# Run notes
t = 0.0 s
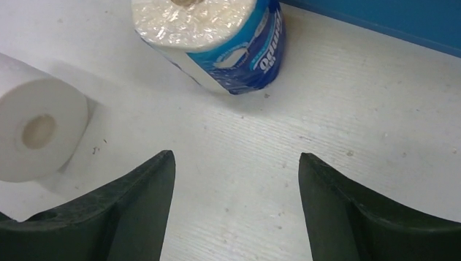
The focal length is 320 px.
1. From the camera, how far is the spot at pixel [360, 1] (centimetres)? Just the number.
29.0
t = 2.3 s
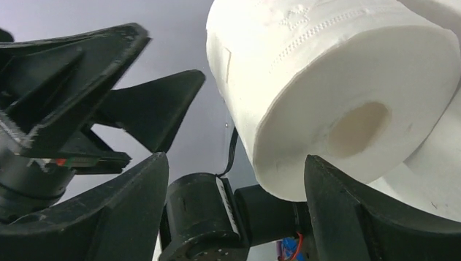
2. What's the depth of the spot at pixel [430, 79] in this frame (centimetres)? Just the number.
14.1
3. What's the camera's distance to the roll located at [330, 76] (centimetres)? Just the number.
12.3
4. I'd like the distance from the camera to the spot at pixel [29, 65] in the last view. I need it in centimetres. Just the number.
18.1
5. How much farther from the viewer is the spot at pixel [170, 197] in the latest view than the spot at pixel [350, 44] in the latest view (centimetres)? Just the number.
20.0
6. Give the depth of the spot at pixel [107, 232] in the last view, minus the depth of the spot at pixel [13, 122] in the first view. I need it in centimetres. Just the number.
-20.9
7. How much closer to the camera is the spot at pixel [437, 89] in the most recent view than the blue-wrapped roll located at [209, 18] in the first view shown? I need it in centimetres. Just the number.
6.8
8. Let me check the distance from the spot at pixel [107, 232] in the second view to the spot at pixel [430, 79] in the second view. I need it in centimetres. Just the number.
14.5
